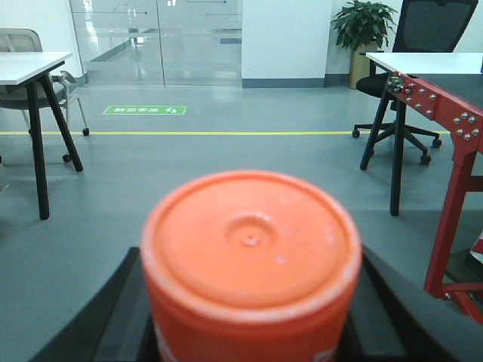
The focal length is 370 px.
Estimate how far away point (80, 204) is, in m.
2.069
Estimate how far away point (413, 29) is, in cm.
276.8
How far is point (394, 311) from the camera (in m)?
0.079
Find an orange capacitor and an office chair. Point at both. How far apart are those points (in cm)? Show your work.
Orange capacitor: pixel (250, 248), depth ≈ 7.6 cm
Office chair: pixel (423, 29), depth ≈ 272.1 cm
Offset across the image ≈ 165.1 cm
Depth offset = 272.1 - 7.6 = 264.5 cm
Total distance = sqrt(offset across the image^2 + depth offset^2) = sqrt(165.1^2 + 264.5^2) = 311.8 cm
